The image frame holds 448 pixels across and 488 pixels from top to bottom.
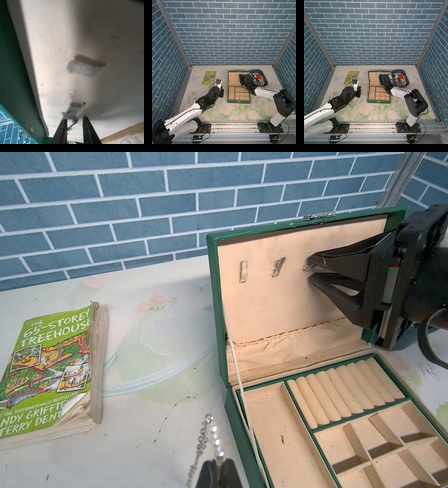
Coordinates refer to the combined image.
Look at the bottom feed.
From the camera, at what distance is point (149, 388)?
0.327 meters

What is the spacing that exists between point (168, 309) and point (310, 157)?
0.464 m

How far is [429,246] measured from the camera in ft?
0.542

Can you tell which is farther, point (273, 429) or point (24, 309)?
point (24, 309)

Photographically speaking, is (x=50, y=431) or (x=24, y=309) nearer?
(x=50, y=431)

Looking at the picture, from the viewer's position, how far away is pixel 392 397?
277 mm

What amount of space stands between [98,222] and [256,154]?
35.2 cm

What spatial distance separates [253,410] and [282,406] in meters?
0.037

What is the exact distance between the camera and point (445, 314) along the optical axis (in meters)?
0.151

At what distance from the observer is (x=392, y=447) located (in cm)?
24.8

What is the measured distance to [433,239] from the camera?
16.8 cm

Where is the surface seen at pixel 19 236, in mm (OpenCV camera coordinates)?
(-388, -149, 423)

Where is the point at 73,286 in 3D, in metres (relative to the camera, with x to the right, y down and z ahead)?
(-0.321, -0.066, 0.467)

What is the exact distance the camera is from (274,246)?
8.93 inches

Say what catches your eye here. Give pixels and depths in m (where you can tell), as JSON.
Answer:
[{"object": "paperback", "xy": [46, 376], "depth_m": 0.293}, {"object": "hook", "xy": [308, 267], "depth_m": 0.249}, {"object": "jewelry chain", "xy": [202, 442]}, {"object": "raised lid", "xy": [268, 303], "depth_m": 0.256}, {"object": "open jewelry box", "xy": [233, 411], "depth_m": 0.262}]

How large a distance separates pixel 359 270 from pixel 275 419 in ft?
0.558

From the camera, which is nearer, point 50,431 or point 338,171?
point 50,431

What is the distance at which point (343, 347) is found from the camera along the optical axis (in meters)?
0.320
